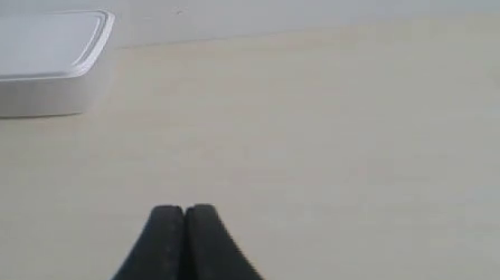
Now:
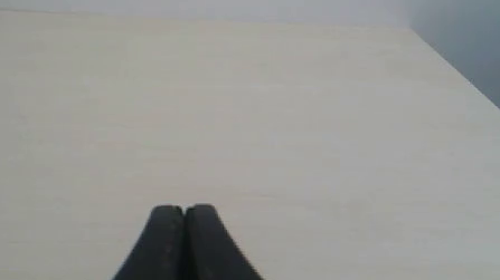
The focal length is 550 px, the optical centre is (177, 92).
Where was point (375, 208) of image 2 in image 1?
out of view
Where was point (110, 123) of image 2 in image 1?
[323, 176]
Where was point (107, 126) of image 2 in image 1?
[322, 181]
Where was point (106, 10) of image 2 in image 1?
[298, 24]
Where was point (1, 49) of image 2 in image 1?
[201, 91]
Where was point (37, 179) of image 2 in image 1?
[260, 254]
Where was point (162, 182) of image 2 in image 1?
[394, 255]
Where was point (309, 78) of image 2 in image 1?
out of view
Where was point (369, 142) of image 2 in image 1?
out of view
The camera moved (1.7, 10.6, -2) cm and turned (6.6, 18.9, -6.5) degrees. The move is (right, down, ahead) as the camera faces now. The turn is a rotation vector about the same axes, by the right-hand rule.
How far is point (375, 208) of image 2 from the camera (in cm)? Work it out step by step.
Match in image 1: out of view, so can't triangulate
Depth by eye ≈ 43.8 cm
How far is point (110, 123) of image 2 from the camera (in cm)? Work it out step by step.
Match in image 1: (323, 176)
Lens distortion: small
With the camera's turn undone = (323, 176) rotated by (-6.6, -18.9, 6.5) degrees = (126, 245)
Disparity in y = 245 - 123 = 122 px
Pixels from centre = 245 - 92 = 153 px
Depth = (focal length × move down - pixels from centre × move ahead) / disparity = (550 × 10.6 - 153 × (-2)) / 122 = (5830 - (-306)) / 122 = 6136 / 122 = 50.3 cm
